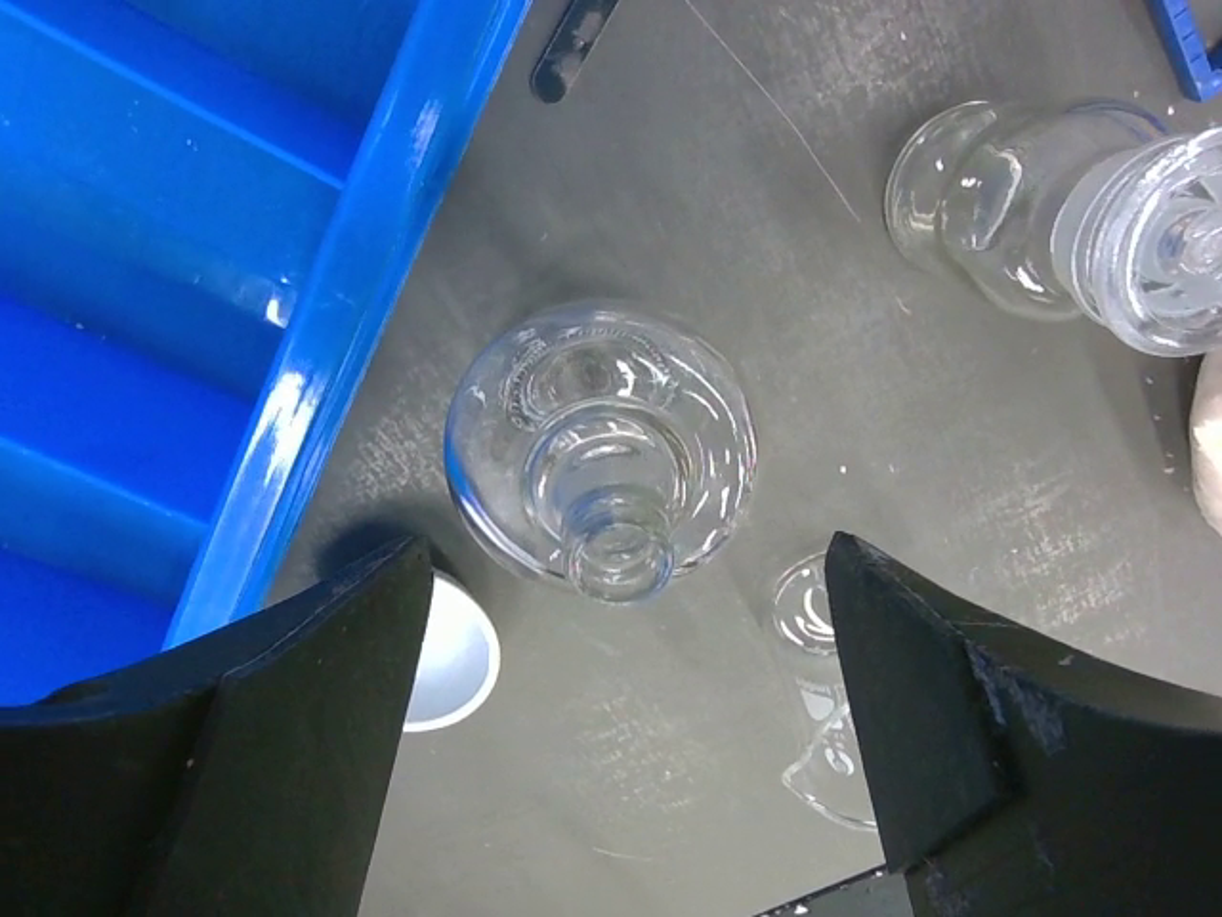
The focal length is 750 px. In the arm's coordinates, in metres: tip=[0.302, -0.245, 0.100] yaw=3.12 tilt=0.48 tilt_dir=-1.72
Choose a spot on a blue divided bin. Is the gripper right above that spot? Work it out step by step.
Blue divided bin: pixel (226, 170)
Where the gripper would land: (625, 554)
Gap right in the image ≈ -0.098 m
Gap up in the image ≈ 0.072 m
Image right, in the arm's axes = (cos(yaw), sin(yaw)) = (cos(3.12), sin(3.12)) = (-1.000, 0.022)
Image up, in the arm's axes = (-sin(yaw), cos(yaw)) = (-0.022, -1.000)
Move = gap right * image right + gap up * image up = -0.098 * (-1.000, 0.022) + 0.072 * (-0.022, -1.000) = (0.096, -0.074) m
New position = tip + move = (0.302, -0.245) + (0.096, -0.074) = (0.398, -0.319) m
Length of the move = sqrt(0.096^2 + (-0.074)^2) = 0.121 m
Lined up (within 0.02 m)? 0.121 >= 0.02, so no
